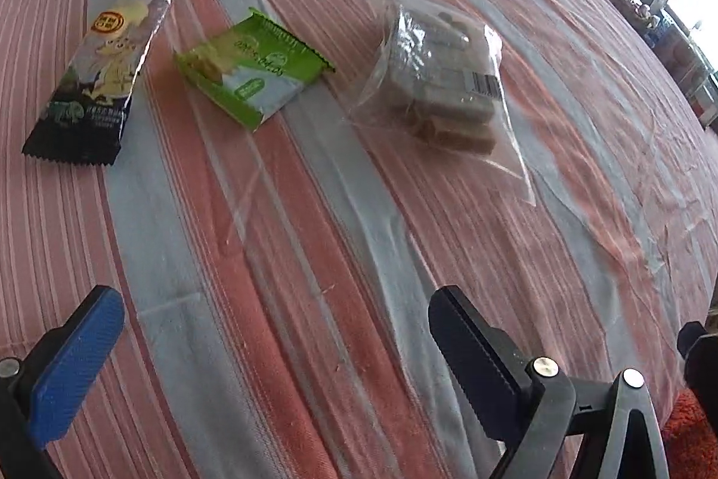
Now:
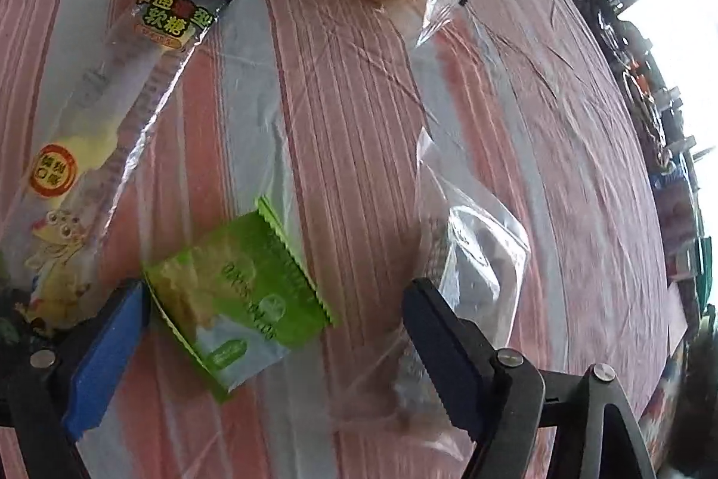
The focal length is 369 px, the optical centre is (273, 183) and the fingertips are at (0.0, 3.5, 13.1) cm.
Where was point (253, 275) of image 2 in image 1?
[257, 44]
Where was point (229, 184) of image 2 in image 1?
[229, 19]
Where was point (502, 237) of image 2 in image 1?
[460, 16]
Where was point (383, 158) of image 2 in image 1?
out of view
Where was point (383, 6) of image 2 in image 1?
out of view
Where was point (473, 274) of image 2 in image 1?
[433, 23]
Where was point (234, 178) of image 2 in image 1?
[232, 16]
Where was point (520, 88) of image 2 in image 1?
out of view
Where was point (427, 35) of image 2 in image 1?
out of view
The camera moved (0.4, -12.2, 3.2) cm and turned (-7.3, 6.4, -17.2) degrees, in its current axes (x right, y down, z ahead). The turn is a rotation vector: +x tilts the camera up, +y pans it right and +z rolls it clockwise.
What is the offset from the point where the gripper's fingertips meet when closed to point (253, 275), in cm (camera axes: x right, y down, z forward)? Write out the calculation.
Same point in image 1: (257, 44)
Lens distortion: small
Without the rotation = (257, 44) rotated by (7.3, -6.4, 17.2) degrees = (266, -18)
Parallax in y = -18 − 275 = -293 px
Pixels from centre = -18 − 183 = -201 px
Depth = (focal length × move down − pixels from centre × move ahead) / parallax = (369 × (-12.2) − (-201) × 3.2) / (-293) = (-4501.8 − (-643.2)) / (-293) = -3858.6 / (-293) = 13.2 cm
Right of the camera = (x − centre x) × depth / focal length = (253 − 273) × 13.2 / 369 = -0.7 cm
Down from the camera = (y − centre y) × depth / focal length = (275 − 183) × 13.2 / 369 = 3.3 cm
From the fingertips = (right, down, depth) − fingertips = (-0.7, 3.3, 13.2) − (0.0, 3.5, 13.1) = (-0.7, -0.2, 0.1) cm
Between the fingers? yes
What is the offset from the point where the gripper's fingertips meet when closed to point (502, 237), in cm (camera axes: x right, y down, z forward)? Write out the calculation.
Same point in image 1: (460, 16)
Lens distortion: too large to triangulate
Depth ≈ 15.9 cm
Right of the camera ≈ 11.6 cm
Down from the camera ≈ 2.8 cm
From the fingertips = (right, down, depth) − fingertips = (11.6, 2.8, 15.9) − (0.0, 3.5, 13.1) = (11.6, -0.7, 2.8) cm
Between the fingers? no
